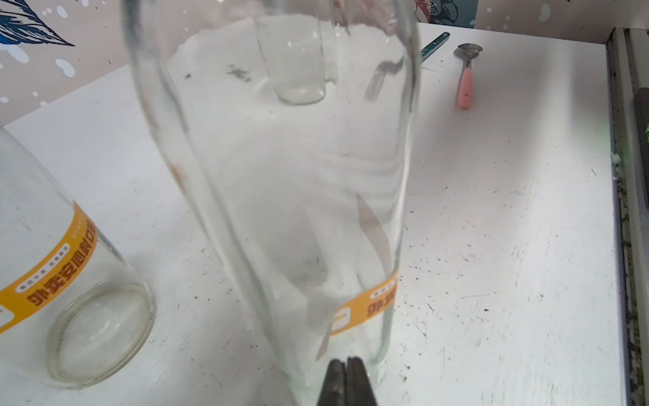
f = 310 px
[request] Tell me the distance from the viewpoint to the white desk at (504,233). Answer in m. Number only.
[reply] 0.254
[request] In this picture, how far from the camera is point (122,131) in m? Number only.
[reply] 0.421
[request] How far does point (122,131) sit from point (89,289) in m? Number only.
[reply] 0.299
